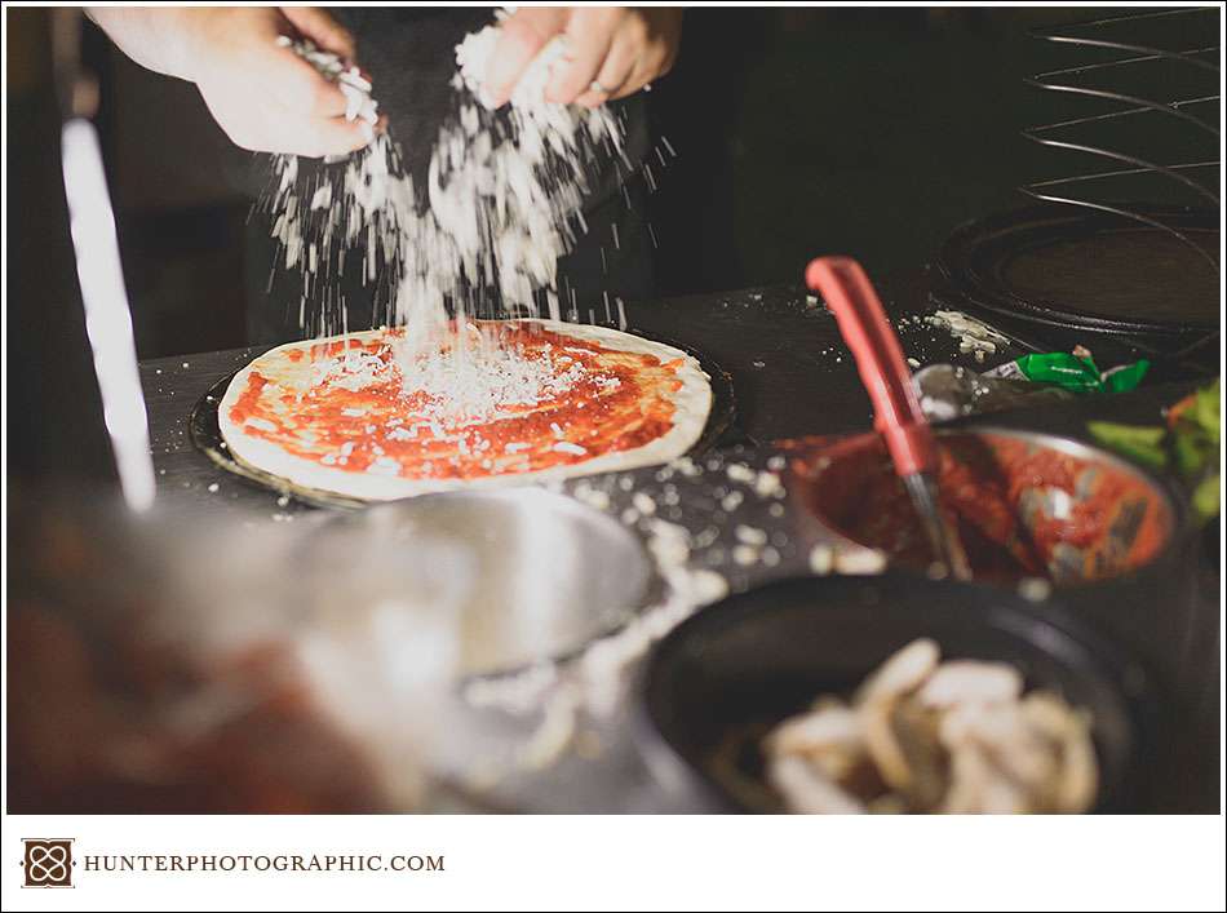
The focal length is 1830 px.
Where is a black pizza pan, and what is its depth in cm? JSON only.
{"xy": [315, 497], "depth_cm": 102.3}
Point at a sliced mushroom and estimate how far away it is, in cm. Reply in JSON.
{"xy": [1067, 750], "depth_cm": 75.5}
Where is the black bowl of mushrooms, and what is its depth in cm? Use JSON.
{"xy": [893, 701], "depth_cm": 77.7}
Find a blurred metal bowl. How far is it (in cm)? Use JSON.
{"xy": [487, 571], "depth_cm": 85.8}
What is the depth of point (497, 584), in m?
0.85
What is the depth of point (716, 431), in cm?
110.1
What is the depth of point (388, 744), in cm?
75.6
